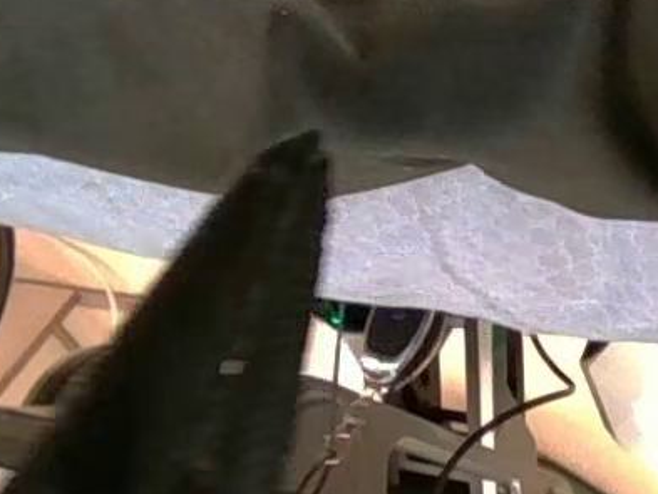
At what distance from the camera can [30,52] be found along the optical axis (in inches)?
8.13

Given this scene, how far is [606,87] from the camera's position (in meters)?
0.13

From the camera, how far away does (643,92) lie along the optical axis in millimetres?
129

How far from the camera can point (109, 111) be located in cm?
20.3

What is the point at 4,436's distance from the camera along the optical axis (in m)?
0.47

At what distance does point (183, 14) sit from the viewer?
18.0 centimetres

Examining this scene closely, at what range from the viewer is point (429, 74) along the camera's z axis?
0.15 m

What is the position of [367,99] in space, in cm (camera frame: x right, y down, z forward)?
(0.6, -2.2, 15.9)

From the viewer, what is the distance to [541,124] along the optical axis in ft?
0.44

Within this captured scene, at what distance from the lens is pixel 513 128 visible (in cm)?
13.9

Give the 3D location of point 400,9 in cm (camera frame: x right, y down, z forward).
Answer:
(1.0, -3.2, 14.4)
